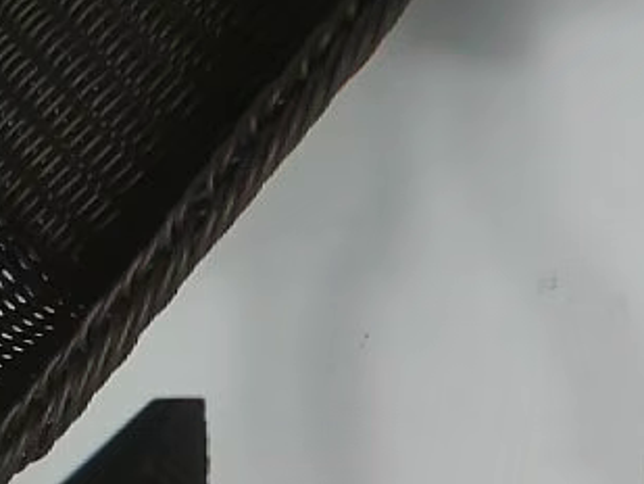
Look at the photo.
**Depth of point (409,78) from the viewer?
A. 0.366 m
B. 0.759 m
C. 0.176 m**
A.

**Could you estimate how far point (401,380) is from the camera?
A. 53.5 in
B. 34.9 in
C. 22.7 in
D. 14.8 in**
D.

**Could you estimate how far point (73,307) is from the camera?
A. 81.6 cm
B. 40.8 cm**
B.

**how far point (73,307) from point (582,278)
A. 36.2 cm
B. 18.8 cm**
B.

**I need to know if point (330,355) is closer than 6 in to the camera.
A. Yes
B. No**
B.

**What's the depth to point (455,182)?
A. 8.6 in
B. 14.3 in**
B.

